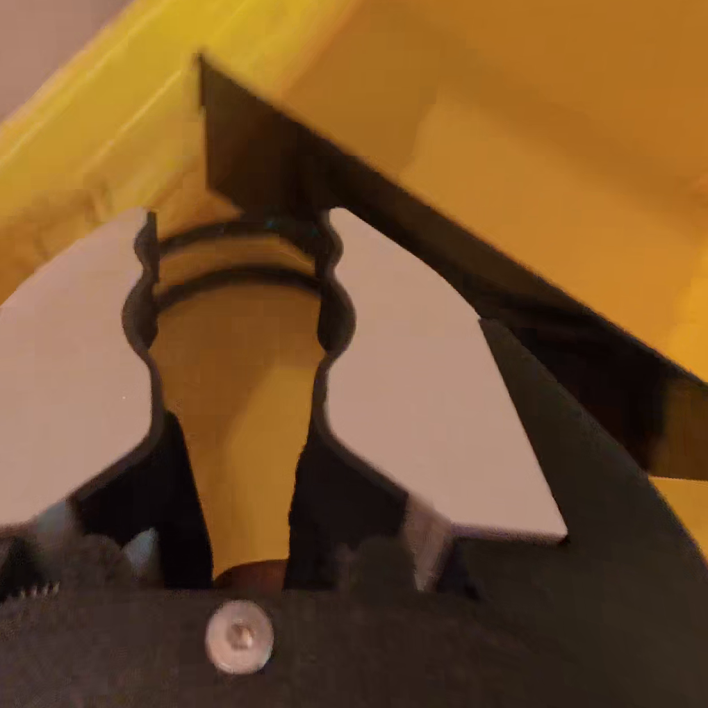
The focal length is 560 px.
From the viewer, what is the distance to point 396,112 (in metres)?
0.241

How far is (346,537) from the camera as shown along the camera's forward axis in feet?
0.272

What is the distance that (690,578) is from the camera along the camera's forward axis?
0.237ft

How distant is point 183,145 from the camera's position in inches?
6.34

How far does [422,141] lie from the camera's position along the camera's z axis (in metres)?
0.241

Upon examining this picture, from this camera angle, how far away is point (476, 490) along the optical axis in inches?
2.96

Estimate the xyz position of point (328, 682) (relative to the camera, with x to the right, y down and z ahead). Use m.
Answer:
(-0.003, 0.027, 0.054)

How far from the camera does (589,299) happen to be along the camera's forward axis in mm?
246

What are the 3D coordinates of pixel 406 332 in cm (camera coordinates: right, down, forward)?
(0.7, -0.5, 9.5)

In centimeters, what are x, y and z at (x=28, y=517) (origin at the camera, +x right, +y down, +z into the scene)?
(-3.7, 1.8, 6.1)

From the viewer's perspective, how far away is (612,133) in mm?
265

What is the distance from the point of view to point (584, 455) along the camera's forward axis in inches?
3.24
